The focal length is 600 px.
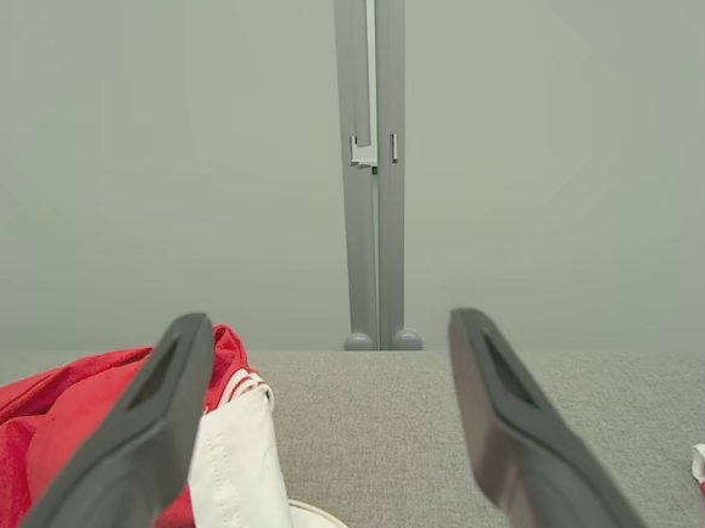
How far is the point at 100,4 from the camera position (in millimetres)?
697

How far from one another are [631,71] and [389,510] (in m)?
0.593

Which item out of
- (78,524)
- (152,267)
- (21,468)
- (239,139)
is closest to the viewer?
(78,524)

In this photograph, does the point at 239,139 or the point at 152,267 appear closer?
the point at 239,139

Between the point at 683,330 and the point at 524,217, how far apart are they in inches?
10.19

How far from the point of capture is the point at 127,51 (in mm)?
713

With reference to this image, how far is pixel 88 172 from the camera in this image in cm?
76.4

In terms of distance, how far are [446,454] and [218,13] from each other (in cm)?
56.8

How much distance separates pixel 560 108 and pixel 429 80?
0.155 metres

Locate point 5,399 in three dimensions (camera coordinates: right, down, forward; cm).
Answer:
(-20.2, 8.0, 33.2)

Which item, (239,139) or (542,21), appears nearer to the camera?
(542,21)

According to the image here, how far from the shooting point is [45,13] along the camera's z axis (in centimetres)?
70.2

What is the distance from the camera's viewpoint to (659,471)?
13.63 inches

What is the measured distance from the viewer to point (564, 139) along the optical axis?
72.6 cm

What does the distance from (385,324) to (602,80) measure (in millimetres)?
393

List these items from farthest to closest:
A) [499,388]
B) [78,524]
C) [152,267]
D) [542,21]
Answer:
[152,267]
[542,21]
[499,388]
[78,524]

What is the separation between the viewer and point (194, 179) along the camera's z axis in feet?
2.492

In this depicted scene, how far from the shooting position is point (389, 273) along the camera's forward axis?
796 millimetres

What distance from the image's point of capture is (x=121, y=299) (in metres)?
0.822

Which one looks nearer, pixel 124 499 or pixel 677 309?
pixel 124 499

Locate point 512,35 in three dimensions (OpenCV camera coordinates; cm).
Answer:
(17.9, -25.6, 69.3)

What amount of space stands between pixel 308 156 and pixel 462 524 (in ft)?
1.718

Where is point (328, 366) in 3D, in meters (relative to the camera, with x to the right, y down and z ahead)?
(-0.020, 0.084, 0.486)
